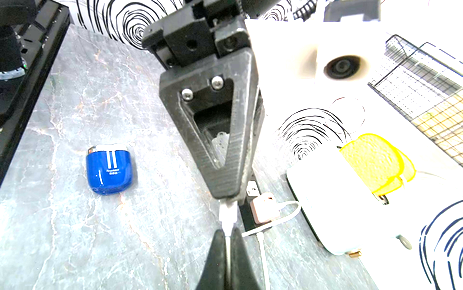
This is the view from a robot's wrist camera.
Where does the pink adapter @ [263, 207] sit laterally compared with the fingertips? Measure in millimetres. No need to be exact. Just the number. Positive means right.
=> +65
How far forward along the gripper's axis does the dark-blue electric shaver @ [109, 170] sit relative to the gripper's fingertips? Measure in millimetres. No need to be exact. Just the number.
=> 125
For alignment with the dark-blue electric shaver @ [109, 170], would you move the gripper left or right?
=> left
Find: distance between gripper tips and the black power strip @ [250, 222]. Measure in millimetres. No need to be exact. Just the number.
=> 243
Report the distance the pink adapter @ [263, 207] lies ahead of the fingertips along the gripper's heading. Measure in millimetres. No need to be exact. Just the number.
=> 155
